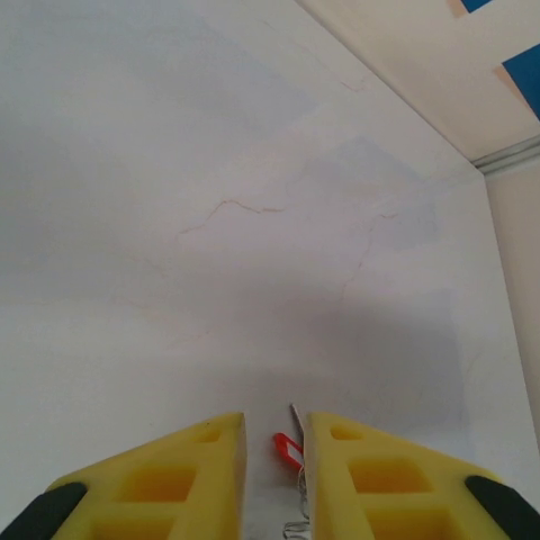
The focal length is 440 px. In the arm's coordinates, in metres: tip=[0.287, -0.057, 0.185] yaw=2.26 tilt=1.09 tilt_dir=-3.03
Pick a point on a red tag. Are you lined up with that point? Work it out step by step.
Red tag: pixel (286, 449)
Going straight down, the gripper lands at: (10, 444)
Error right in the picture ≈ 0.182 m
Error up in the picture ≈ -0.002 m
Picture right, in the arm's axes = (cos(yaw), sin(yaw)) = (cos(2.26), sin(2.26)) = (-0.636, 0.772)
Picture up, in the arm's axes = (-sin(yaw), cos(yaw)) = (-0.772, -0.636)
Move = error right × picture right + error up × picture up = 0.182 × (-0.636, 0.772) + (-0.002) × (-0.772, -0.636) = (-0.114, 0.142) m
New position = tip + move = (0.287, -0.057) + (-0.114, 0.142) = (0.173, 0.085) m
Length of the move = √((-0.114)² + 0.142²) = 0.182 m
Lined up (within 0.02 m)? 0.182 ≥ 0.02, so no
